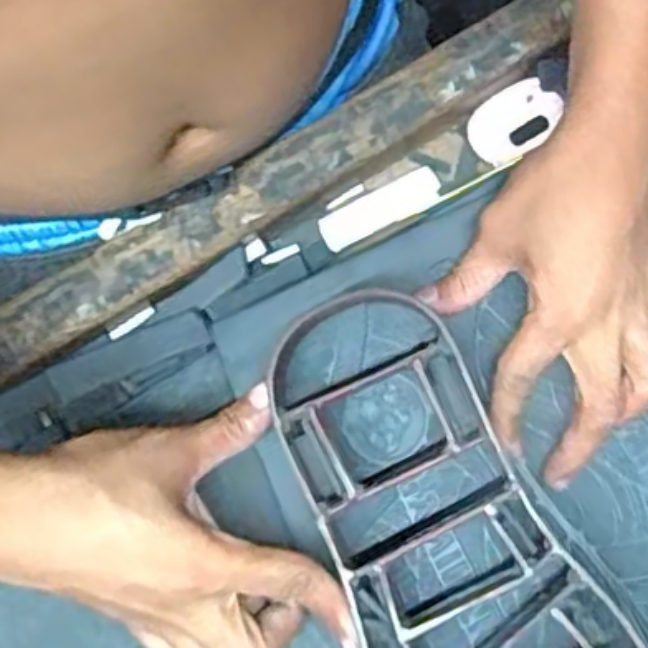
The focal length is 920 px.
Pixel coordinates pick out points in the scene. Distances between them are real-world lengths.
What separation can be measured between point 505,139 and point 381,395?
0.564 feet

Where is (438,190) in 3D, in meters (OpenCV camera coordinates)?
(0.068, -0.078, 0.528)

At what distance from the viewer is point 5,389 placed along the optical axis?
1.742ft

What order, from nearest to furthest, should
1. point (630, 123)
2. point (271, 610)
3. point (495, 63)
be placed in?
point (630, 123) < point (271, 610) < point (495, 63)

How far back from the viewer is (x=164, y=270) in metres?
0.519

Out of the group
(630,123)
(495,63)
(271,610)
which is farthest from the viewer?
(495,63)

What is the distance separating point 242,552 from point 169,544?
1.25 inches

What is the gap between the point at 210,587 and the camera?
413 mm

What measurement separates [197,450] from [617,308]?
0.198m

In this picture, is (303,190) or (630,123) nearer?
(630,123)

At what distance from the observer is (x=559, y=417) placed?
444 mm

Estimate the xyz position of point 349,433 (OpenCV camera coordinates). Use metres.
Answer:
(0.015, 0.052, 0.461)

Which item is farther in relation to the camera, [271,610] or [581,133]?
[271,610]

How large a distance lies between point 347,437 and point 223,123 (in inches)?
6.35

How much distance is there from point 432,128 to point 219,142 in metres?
0.148

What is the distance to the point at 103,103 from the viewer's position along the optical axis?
0.374 m

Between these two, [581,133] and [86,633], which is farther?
[86,633]

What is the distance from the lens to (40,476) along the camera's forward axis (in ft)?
1.292

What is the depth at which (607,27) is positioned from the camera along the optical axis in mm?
380

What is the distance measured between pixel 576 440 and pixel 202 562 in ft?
0.557

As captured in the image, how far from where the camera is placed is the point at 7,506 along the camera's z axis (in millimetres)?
389

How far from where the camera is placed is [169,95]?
1.273 feet

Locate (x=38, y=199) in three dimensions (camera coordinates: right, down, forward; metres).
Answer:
(-0.126, -0.058, 0.440)
